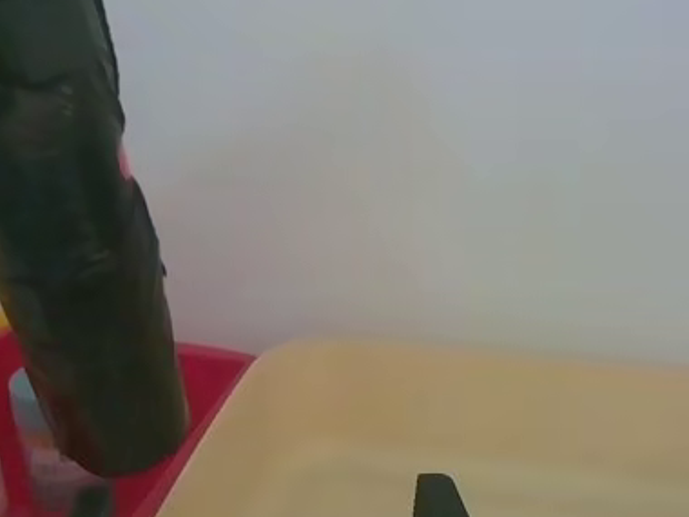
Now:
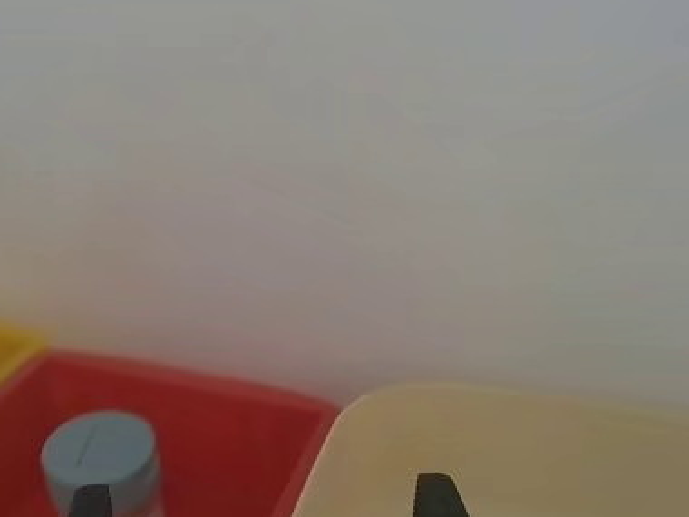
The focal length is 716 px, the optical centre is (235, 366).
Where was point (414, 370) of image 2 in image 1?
[316, 334]
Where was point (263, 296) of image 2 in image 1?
[193, 277]
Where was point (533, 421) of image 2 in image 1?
[409, 366]
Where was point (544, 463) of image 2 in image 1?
[421, 403]
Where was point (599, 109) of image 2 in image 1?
[435, 112]
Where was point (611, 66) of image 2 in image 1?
[441, 80]
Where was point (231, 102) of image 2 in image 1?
[164, 114]
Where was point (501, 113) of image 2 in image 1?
[367, 117]
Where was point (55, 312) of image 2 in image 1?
hidden
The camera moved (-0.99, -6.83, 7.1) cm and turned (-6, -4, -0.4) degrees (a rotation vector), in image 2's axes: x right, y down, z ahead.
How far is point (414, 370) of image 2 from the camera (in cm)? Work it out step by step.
Same point in image 1: (316, 334)
Lens distortion: small
Without the rotation = (316, 334) rotated by (6, 4, 0.4) degrees = (369, 258)
Parallax in y = 258 - 370 = -112 px
Pixels from centre = 258 - 366 = -108 px
Depth = (focal length × move down - pixels from centre × move ahead) / parallax = (716 × (-6.83) - (-108) × 7.1) / (-112) = (-4890.28 - (-766.8)) / (-112) = -4123.48 / (-112) = 36.8 cm
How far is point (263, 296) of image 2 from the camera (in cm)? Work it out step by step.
Same point in image 1: (193, 277)
Lens distortion: small
Without the rotation = (193, 277) rotated by (6, 4, 0.4) degrees = (244, 200)
Parallax in y = 200 - 296 = -96 px
Pixels from centre = 200 - 366 = -166 px
Depth = (focal length × move down - pixels from centre × move ahead) / parallax = (716 × (-6.83) - (-166) × 7.1) / (-96) = (-4890.28 - (-1178.6)) / (-96) = -3711.68 / (-96) = 38.7 cm
